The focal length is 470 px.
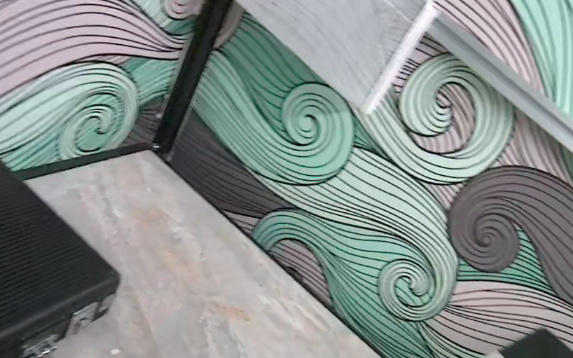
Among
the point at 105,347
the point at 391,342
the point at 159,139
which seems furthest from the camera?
the point at 159,139

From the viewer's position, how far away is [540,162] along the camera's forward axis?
634 mm

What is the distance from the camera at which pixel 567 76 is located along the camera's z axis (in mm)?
601

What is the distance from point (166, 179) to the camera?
31.31 inches

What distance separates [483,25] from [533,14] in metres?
0.06

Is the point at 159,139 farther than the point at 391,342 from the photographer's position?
Yes

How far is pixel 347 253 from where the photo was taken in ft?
2.61

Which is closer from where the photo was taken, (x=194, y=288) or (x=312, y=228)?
(x=194, y=288)

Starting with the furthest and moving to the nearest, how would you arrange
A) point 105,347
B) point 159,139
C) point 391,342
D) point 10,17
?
point 159,139
point 391,342
point 10,17
point 105,347

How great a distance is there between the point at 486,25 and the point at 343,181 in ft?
0.96

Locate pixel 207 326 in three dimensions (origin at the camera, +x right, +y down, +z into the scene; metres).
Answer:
(-0.099, 0.180, 0.595)

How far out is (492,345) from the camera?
28.08 inches

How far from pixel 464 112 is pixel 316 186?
0.26 metres

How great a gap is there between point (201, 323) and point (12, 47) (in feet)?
1.19

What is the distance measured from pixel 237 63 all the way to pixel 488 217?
1.510 ft

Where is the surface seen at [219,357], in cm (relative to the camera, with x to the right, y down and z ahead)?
(-8.1, 20.9, 56.6)

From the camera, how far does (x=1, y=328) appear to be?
40.4cm

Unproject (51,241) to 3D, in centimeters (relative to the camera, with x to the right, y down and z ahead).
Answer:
(-23.8, 6.4, 50.0)

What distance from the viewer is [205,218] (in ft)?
2.52

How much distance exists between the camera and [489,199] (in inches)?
26.52

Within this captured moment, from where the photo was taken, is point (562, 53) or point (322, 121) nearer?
point (562, 53)

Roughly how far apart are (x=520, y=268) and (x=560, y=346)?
55.0 centimetres

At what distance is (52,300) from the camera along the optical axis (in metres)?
0.45
